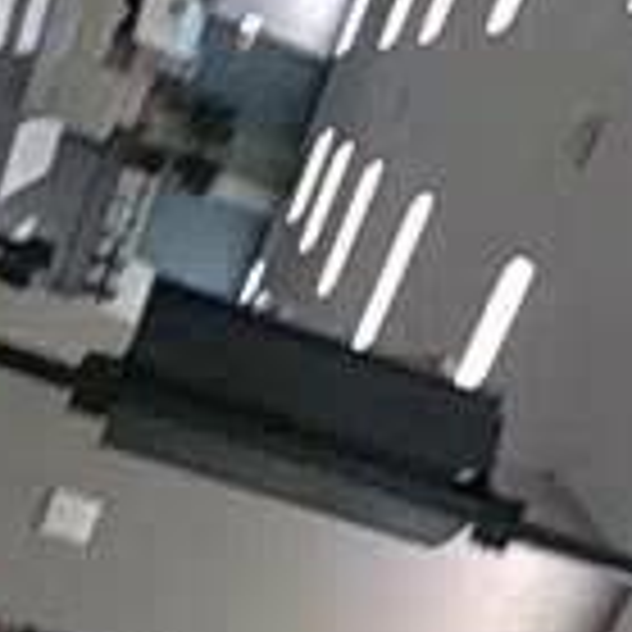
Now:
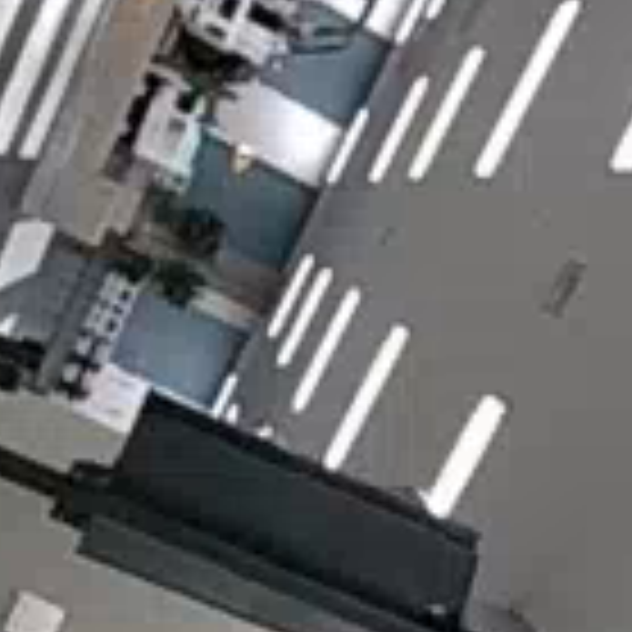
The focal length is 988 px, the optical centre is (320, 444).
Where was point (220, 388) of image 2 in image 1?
[247, 276]
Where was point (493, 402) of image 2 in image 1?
[522, 264]
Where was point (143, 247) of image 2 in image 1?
[157, 139]
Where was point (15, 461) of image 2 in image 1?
[27, 357]
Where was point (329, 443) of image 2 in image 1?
[359, 321]
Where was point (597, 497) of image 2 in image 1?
[629, 355]
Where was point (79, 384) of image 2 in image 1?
[104, 284]
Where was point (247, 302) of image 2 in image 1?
[268, 187]
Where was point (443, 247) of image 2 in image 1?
[461, 110]
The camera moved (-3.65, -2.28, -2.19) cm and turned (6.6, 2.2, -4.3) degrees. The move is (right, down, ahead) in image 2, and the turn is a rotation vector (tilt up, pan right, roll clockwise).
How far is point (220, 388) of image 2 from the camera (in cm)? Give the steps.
Same point in image 1: (247, 276)
Lens distortion: small
Corrected for the turn = (247, 276) rotated by (-6.6, -2.2, 4.3) degrees = (218, 385)
Shift in y = 385 - 388 = -3 px, too small to triangulate
Depth ≈ 1212.4 cm
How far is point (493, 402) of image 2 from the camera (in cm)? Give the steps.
Same point in image 1: (522, 264)
Lens distortion: small
Corrected for the turn = (522, 264) rotated by (-6.6, -2.2, 4.3) degrees = (489, 394)
Shift in y = 394 - 402 = -8 px, too small to triangulate
Depth ≈ 453.2 cm
